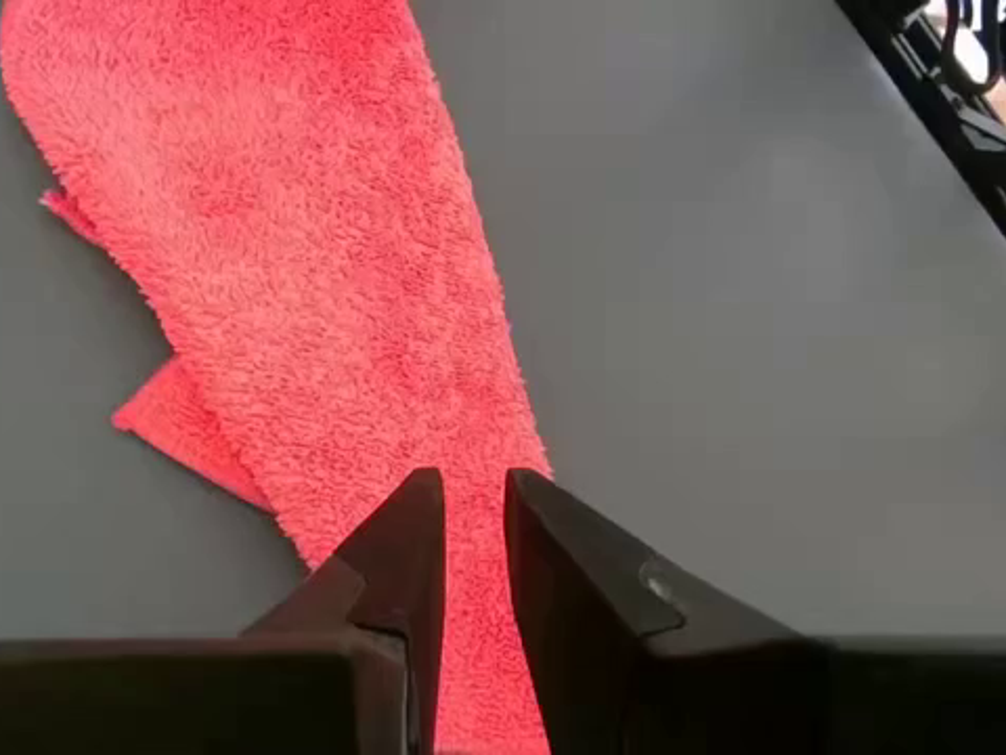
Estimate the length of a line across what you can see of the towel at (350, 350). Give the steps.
Actual span ~ 14.0 cm
Opposite edges: (122, 426), (502, 300)
Apparent span = sqrt((502 - 122)**2 + (426 - 300)**2) = 400 px
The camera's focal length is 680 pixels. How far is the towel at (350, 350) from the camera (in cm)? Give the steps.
Depth = focal length * actual span / apparent span = 680 * 14.0 / 400 = 23.8 cm
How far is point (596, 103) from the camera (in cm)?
33.3
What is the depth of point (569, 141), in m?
0.319
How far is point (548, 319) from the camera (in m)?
0.285
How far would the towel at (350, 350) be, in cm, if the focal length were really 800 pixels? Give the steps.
Depth = focal length * actual span / apparent span = 800 * 14.0 / 400 = 28.0 cm
